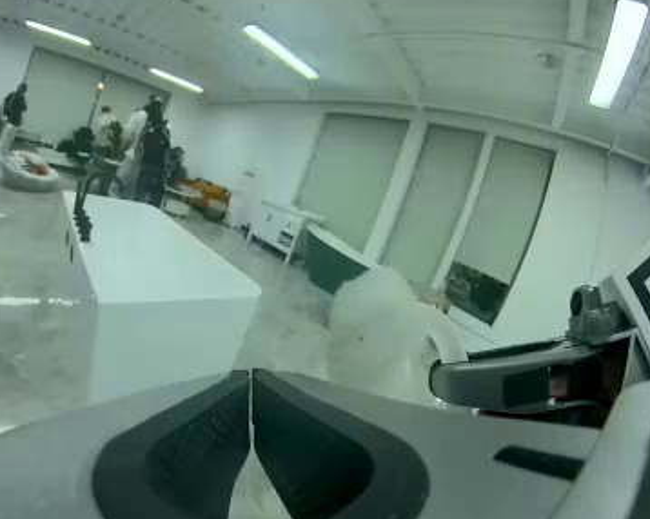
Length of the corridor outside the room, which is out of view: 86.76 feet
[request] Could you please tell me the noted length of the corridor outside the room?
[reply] 86.76 feet
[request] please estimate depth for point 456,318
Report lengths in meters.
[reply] 3.39 m
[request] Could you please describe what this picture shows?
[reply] A gripper's dark fingers are in the foreground of a bright white room with a large white counter-like block, a fluffy white object, a dark green tub, covered windows and a group of people in the background.
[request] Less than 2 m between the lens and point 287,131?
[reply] No
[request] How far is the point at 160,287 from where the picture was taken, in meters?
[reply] 0.84 m
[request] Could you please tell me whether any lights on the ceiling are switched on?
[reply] Yes, they are.
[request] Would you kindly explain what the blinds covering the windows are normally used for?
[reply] They are normally used to block out light and provide privacy.
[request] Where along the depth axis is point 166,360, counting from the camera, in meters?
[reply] 0.89 m
